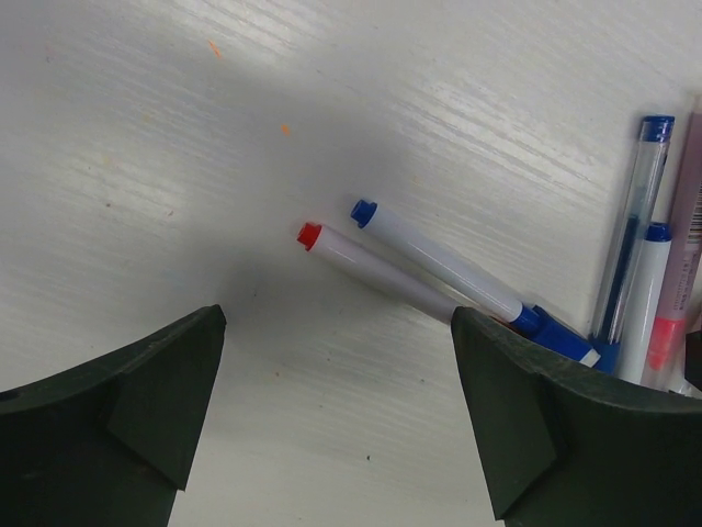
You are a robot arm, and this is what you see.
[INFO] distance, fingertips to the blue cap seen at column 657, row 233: 11.7 cm
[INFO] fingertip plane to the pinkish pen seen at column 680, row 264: 1.6 cm
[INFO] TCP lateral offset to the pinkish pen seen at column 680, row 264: 12.4 cm right
